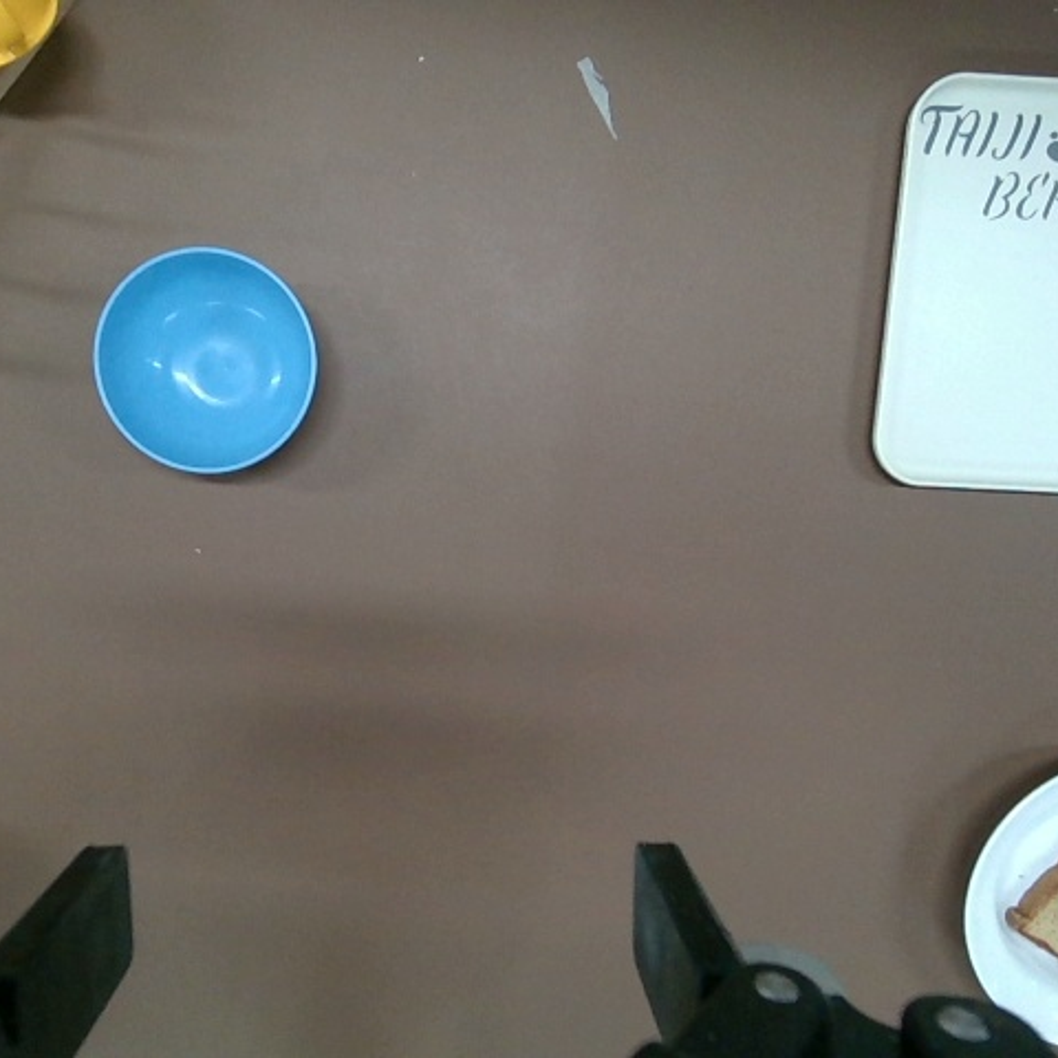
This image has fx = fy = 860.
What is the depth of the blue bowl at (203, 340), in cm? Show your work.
Actual size ≈ 13.6 cm
Edges: (206, 247), (206, 472)
Size in pixels = 472 − 247 = 225 px
Distance from the camera = focal length × actual size ÷ size in pixels = 860 × 13.6 ÷ 225 = 52.0 cm
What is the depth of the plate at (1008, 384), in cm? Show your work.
Actual size ≈ 26.1 cm
Edges: (1004, 488), (1022, 78)
Size in pixels = √((1022 − 1004)² + (488 − 78)²) = 410 px
Distance from the camera = focal length × actual size ÷ size in pixels = 860 × 26.1 ÷ 410 = 54.7 cm
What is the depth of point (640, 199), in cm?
55.2
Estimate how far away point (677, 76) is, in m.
0.542
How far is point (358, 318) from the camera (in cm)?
56.0
